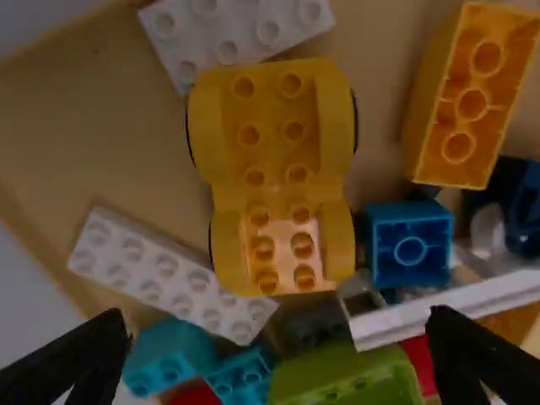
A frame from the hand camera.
Operator: Relative to my fingertips, how far to the side is the blue brick at (411, 246), in centimeters? Use signs: + is left.
Robot: -5.7
Operator: Relative to my fingertips, how far to the side is the orange-yellow brick at (472, 96), in centimeters? Use signs: + is left.
Robot: -7.5
Operator: How far ahead of your fingertips is the blue brick at (411, 246), counting only the way the gripper faces, in centimeters?
Robot: 4.8
Operator: gripper pushed 9 cm where it points... still short of the orange-yellow brick at (472, 96)? Yes or no?
Robot: No
